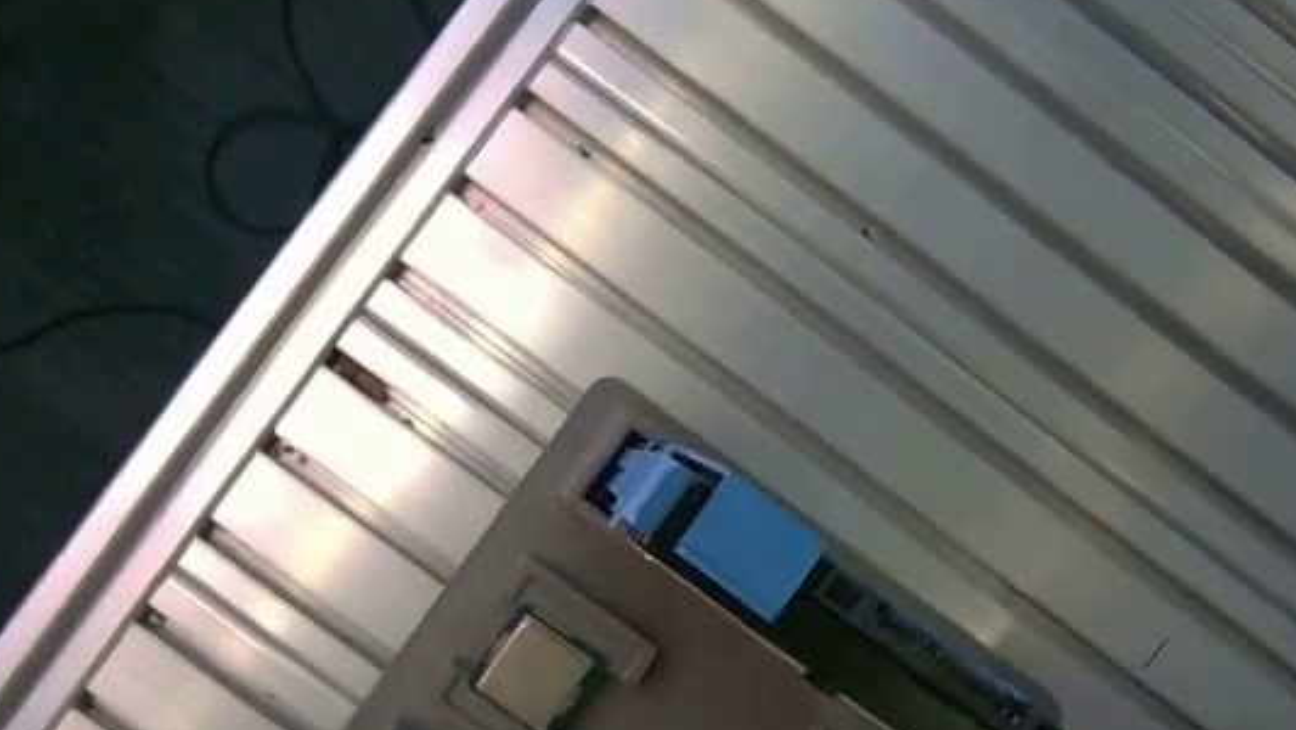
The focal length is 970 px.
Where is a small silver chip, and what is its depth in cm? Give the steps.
Location: (533, 675)
Edge pixels: (506, 712), (562, 639)
Size in pixels = √((562 - 506)² + (712 - 639)²) = 92 px
Actual size ≈ 3.3 cm
Depth = focal length × actual size / size in pixels = 970 × 3.3 / 92 = 34.8 cm
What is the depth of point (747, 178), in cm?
36.4
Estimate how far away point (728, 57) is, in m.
0.36
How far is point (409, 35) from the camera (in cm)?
119.1
